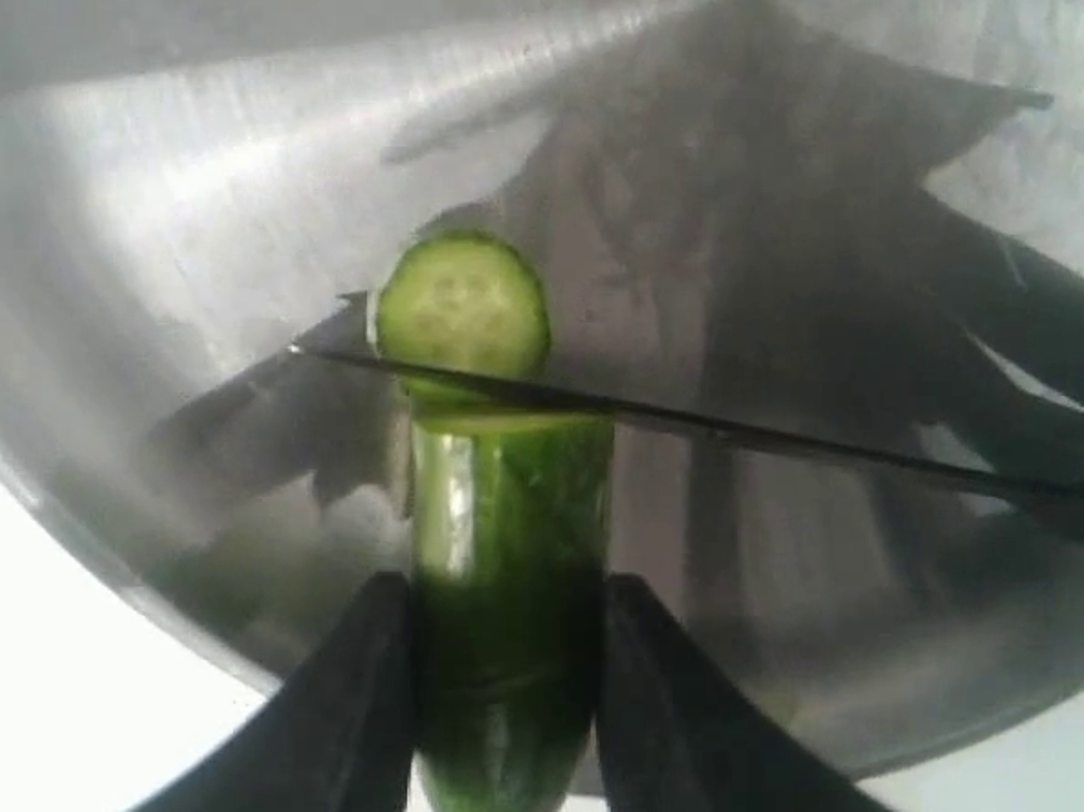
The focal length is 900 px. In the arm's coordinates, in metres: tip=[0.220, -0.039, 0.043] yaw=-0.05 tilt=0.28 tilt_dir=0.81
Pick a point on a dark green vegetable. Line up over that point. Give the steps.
Dark green vegetable: at (507, 625)
Going straight down, the gripper lands at: (506, 639)
Gap right in the image ≈ -0.003 m
Gap up in the image ≈ 0.009 m
Image right, in the arm's axes = (cos(yaw), sin(yaw)) = (cos(-0.05), sin(-0.05)) = (0.999, -0.050)
Image up, in the arm's axes = (-sin(yaw), cos(yaw)) = (0.050, 0.999)
Move = gap right × image right + gap up × image up = -0.003 × (0.999, -0.050) + 0.009 × (0.050, 0.999) = (-0.003, 0.009) m
New position = tip + move = (0.220, -0.039) + (-0.003, 0.009) = (0.217, -0.030) m
Distance to move = √((-0.003)² + 0.009²) = 0.009 m
Lined up already (within 0.02 m)? 0.009 < 0.02, so yes
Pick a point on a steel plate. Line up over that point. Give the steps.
Steel plate: at (132, 204)
Going straight down, the gripper lands at: (506, 639)
Gap right in the image ≈ -0.048 m
Gap up in the image ≈ 0.057 m
Image right, in the arm's axes = (cos(yaw), sin(yaw)) = (cos(-0.05), sin(-0.05)) = (0.999, -0.050)
Image up, in the arm's axes = (-sin(yaw), cos(yaw)) = (0.050, 0.999)
Move = gap right × image right + gap up × image up = -0.048 × (0.999, -0.050) + 0.057 × (0.050, 0.999) = (-0.045, 0.059) m
New position = tip + move = (0.220, -0.039) + (-0.045, 0.059) = (0.175, 0.020) m
Distance to move = √((-0.045)² + 0.059²) = 0.074 m
Lined up already (within 0.02 m)? 0.074 ≥ 0.02, so no
